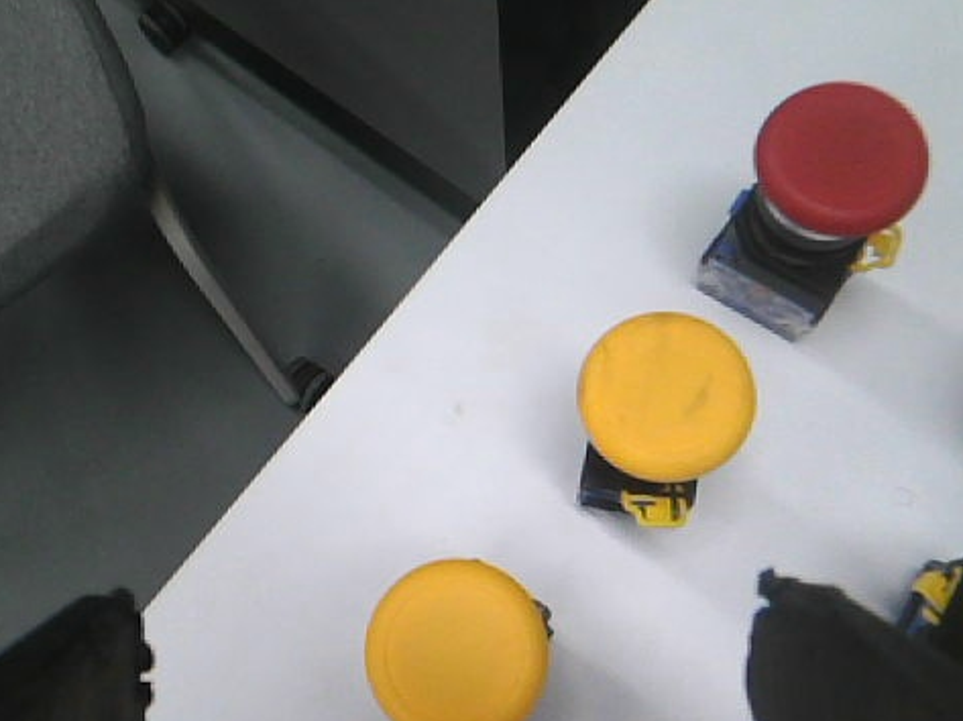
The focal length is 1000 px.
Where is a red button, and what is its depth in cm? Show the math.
Position in the image: (839, 149)
Edges: (756, 158), (927, 158)
Size in the image = 927 - 756 = 171 px
Actual size: about 3.7 cm
Depth = focal length * actual size / size in the image = 1000 * 3.7 / 171 = 21.6 cm
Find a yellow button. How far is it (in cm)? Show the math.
Position in the image: (459, 652)
Edges: (367, 654), (548, 654)
Size in the image = 548 - 367 = 181 px
Actual size: about 3.7 cm
Depth = focal length * actual size / size in the image = 1000 * 3.7 / 181 = 20.4 cm
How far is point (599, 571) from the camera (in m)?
0.280
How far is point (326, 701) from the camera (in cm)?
27.8
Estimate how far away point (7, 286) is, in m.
0.660
